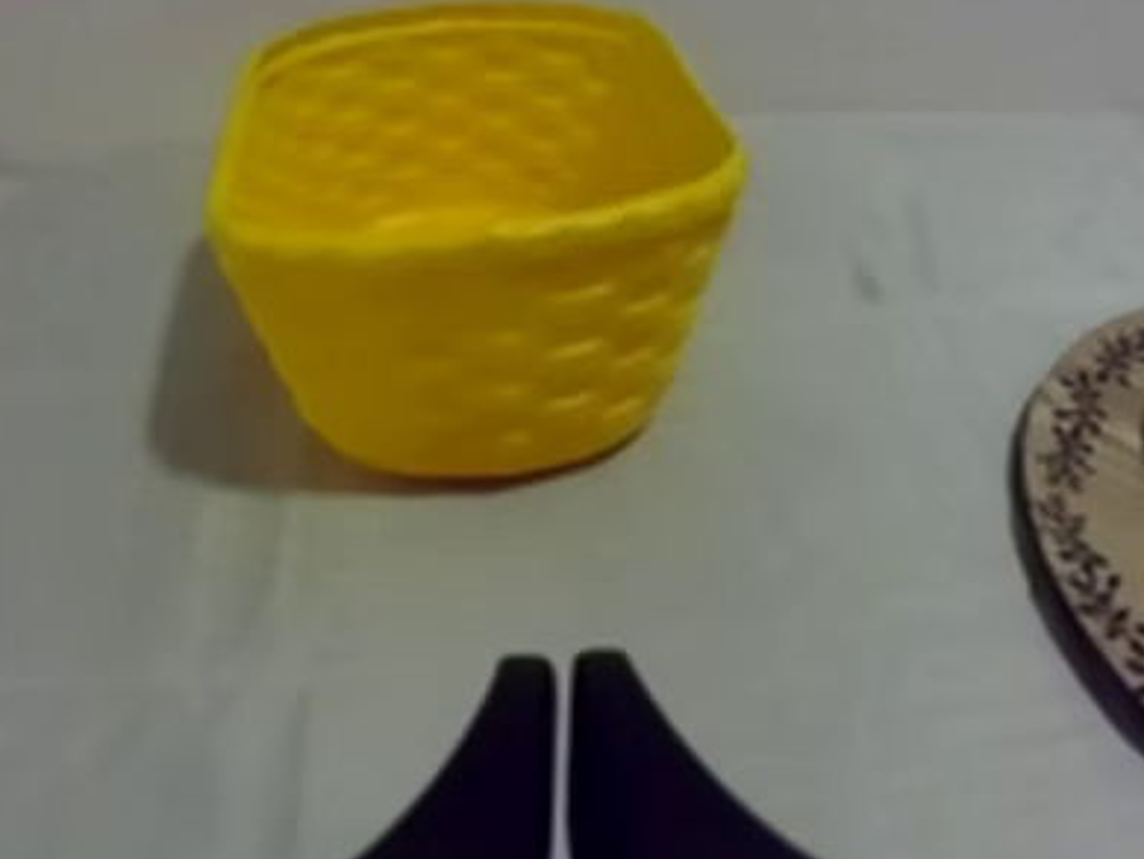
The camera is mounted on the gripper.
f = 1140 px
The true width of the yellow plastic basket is 170mm.
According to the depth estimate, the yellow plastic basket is 344mm from the camera.
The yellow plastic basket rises 115mm from the table.
